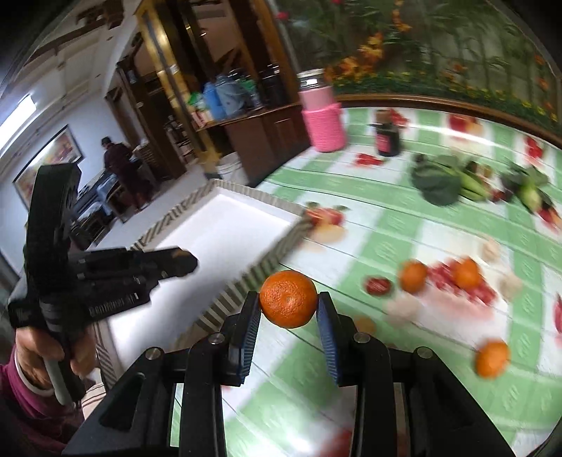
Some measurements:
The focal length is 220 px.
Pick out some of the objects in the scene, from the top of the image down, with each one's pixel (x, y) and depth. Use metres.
pink thermos bottle: [321, 112]; 0.378 m
wooden cabinet: [263, 141]; 1.420 m
dark glass bottle: [387, 143]; 0.350 m
white bucket: [229, 167]; 1.835 m
green leafy vegetable: [438, 179]; 0.251 m
red date: [375, 286]; 0.188 m

